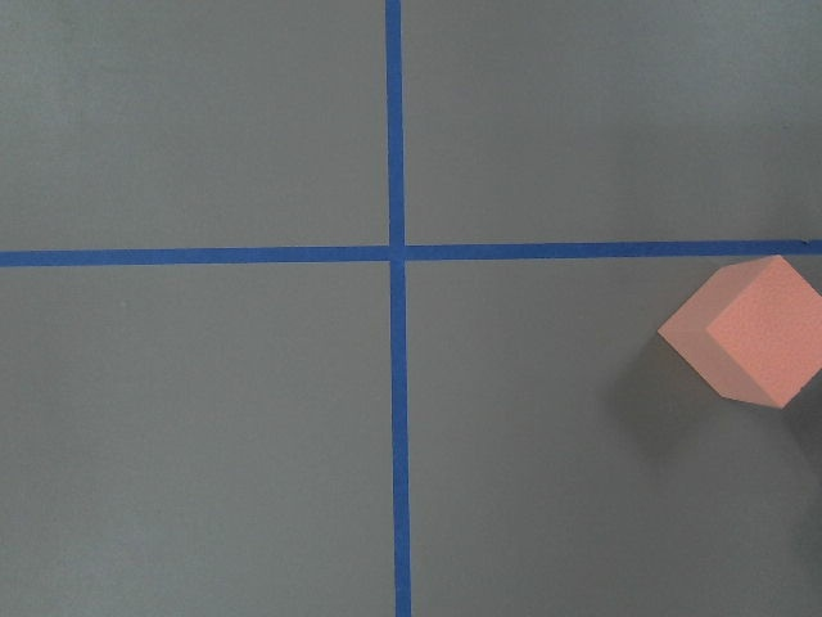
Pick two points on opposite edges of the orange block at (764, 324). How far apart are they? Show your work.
Real size ≈ 8.3 cm
Endpoints: (706, 383), (807, 282)
Apparent size = √((807 - 706)² + (383 - 282)²) = 143 px
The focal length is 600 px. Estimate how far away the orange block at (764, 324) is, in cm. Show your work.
Depth = focal length · real size / apparent size = 600 · 8.3 / 143 = 34.8 cm
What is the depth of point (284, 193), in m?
0.384
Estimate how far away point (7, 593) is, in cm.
37.5
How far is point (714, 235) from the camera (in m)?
0.388
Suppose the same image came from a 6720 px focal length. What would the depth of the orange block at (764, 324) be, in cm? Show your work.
Depth = focal length · real size / apparent size = 6720 · 8.3 / 143 = 390.0 cm
